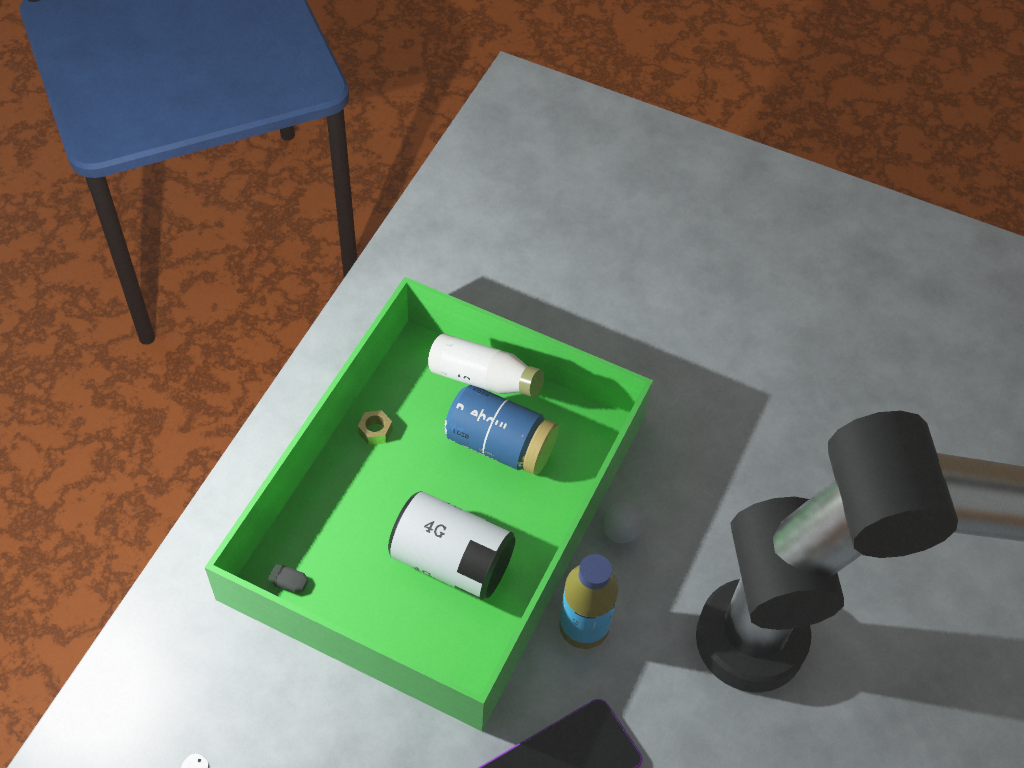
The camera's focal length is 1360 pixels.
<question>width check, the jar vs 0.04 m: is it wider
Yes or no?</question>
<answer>Yes</answer>
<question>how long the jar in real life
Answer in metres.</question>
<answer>0.1 m</answer>
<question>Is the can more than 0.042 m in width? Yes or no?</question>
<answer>Yes</answer>
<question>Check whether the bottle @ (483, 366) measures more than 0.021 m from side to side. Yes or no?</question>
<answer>Yes</answer>
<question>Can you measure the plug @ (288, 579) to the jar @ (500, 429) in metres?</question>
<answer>0.3 m</answer>
